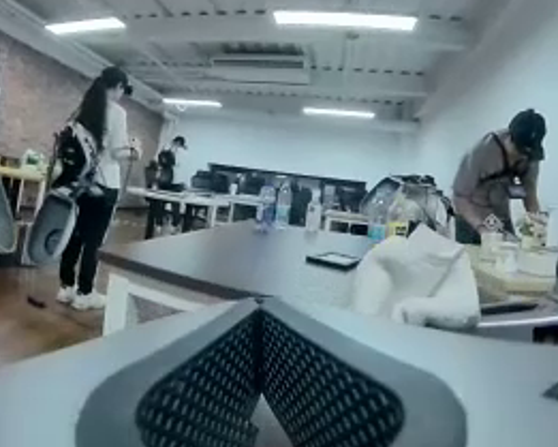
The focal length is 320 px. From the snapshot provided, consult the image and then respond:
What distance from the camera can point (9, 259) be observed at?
2242 millimetres

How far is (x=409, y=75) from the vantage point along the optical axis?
425.1 centimetres

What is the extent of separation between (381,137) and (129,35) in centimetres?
385.0

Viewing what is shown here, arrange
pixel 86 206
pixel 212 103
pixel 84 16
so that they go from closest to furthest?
pixel 86 206, pixel 84 16, pixel 212 103

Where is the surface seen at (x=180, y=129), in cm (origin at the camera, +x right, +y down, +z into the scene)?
(-162.8, -150.6, 501.0)

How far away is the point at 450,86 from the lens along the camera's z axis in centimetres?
374.1

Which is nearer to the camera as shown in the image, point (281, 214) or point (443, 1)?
point (281, 214)

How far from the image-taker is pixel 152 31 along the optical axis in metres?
3.496

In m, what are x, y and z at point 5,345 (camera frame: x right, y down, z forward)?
(-1.241, 0.652, 1.257)

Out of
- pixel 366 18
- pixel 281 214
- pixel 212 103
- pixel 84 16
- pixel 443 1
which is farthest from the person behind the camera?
pixel 212 103

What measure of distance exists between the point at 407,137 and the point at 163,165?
11.910ft

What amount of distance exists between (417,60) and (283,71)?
74.70 inches

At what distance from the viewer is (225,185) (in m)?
4.884

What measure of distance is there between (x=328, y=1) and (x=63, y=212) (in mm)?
3166

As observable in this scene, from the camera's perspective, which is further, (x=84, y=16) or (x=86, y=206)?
(x=84, y=16)

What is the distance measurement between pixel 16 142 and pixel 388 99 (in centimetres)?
531.5

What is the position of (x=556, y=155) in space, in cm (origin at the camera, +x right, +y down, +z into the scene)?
(195.4, -35.6, 187.6)

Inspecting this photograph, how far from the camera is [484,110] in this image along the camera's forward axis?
9.611 ft

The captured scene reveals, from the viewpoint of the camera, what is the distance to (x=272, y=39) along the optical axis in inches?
130.97

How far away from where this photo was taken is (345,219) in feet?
12.655

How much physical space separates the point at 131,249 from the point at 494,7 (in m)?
3.470

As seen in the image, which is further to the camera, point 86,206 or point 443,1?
point 443,1

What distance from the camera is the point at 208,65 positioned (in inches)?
174.06
